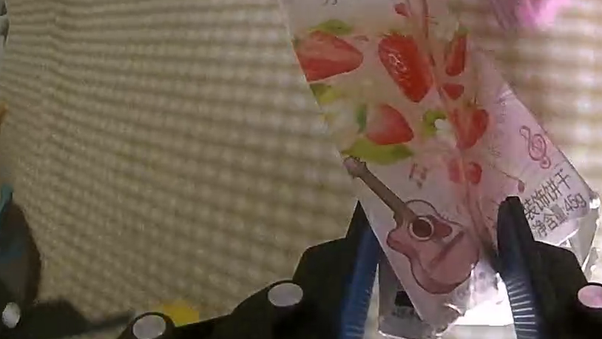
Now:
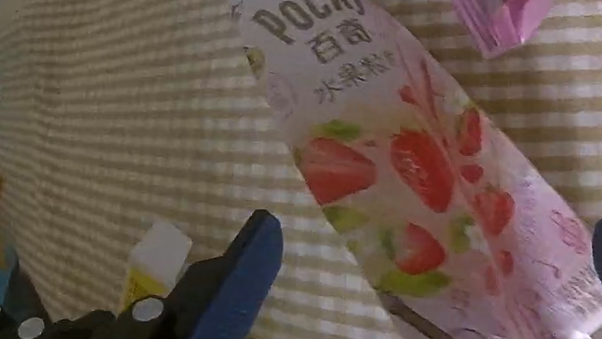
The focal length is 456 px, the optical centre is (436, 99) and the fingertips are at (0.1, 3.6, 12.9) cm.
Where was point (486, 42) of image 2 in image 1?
[509, 25]
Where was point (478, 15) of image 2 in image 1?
[505, 1]
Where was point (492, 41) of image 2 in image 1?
[514, 24]
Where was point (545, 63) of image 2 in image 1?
[556, 49]
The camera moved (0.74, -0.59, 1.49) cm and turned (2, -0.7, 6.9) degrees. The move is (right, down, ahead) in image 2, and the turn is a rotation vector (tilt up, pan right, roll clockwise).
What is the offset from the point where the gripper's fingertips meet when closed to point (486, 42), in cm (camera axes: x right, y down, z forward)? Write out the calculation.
Match in image 1: (509, 25)
Lens distortion: small
Without the rotation = (509, 25) rotated by (-2, 0.7, -6.9) degrees = (506, 33)
Shift in x = 506 - 486 = 20 px
Pixels from centre = 506 - 436 = 70 px
Depth = (focal length * move right - pixels from centre * move ahead) / shift = (456 * 0.74 - 70 * 1.49) / 20 = (337.44 - 104.3) / 20 = 233.14 / 20 = 11.7 cm
Right of the camera = (x - centre x) * depth / focal length = (486 - 436) * 11.7 / 456 = 1.3 cm
Down from the camera = (y - centre y) * depth / focal length = (42 - 99) * 11.7 / 456 = -1.5 cm
Offset = (right, down, depth) - fingertips = (1.3, -1.5, 11.7) - (0.1, 3.6, 12.9) = (1.2, -5.1, -1.2) cm
Is that point where the fingertips would close? no
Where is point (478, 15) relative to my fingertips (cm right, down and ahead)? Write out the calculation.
Match in image 1: (505, 1)
Lens distortion: small
Without the rotation = (505, 1) rotated by (-2, 0.7, -6.9) degrees = (499, 9)
Shift in x = 499 - 478 = 21 px
Pixels from centre = 499 - 436 = 63 px
Depth = (focal length * move right - pixels from centre * move ahead) / shift = (456 * 0.74 - 63 * 1.49) / 21 = (337.44 - 93.87) / 21 = 243.57 / 21 = 11.6 cm
Right of the camera = (x - centre x) * depth / focal length = (478 - 436) * 11.6 / 456 = 1.1 cm
Down from the camera = (y - centre y) * depth / focal length = (15 - 99) * 11.6 / 456 = -2.1 cm
Offset = (right, down, depth) - fingertips = (1.1, -2.1, 11.6) - (0.1, 3.6, 12.9) = (1.0, -5.7, -1.3) cm
Is that point where the fingertips would close? no
